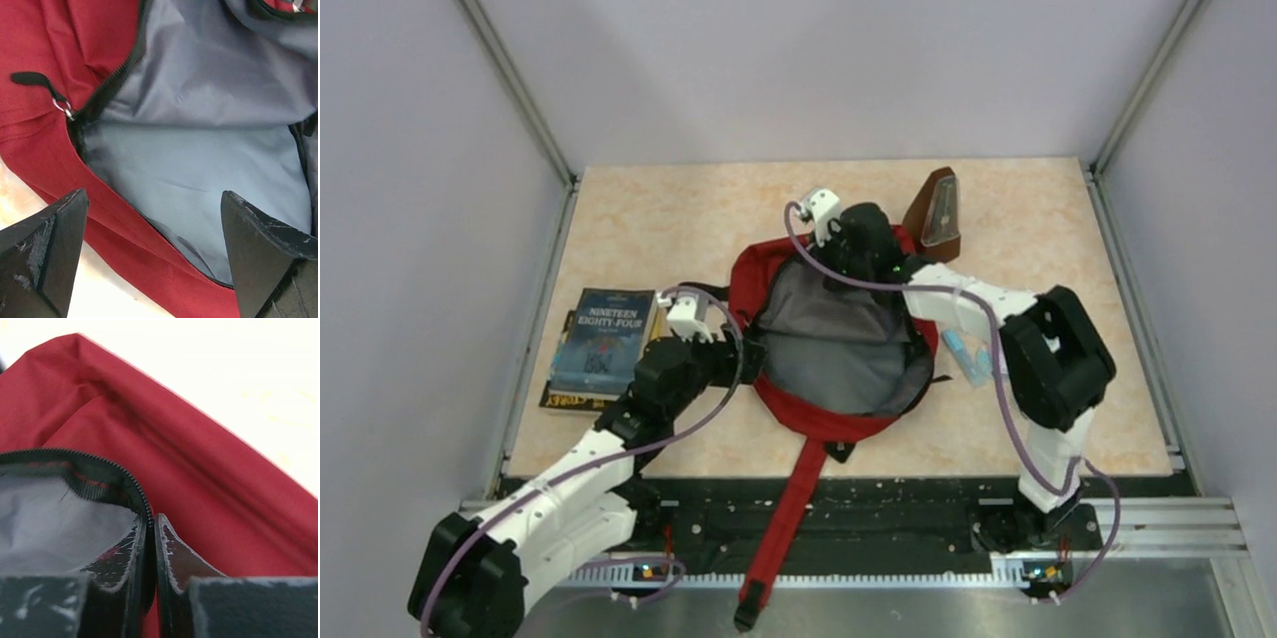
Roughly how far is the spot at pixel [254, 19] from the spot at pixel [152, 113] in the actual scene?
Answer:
approx. 10.4cm
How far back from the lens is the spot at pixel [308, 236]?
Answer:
approx. 9.0cm
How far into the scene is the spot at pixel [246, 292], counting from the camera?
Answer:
approx. 10.5cm
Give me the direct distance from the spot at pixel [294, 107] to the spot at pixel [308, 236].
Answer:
approx. 20.8cm
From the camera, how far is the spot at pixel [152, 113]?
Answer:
approx. 23.1cm
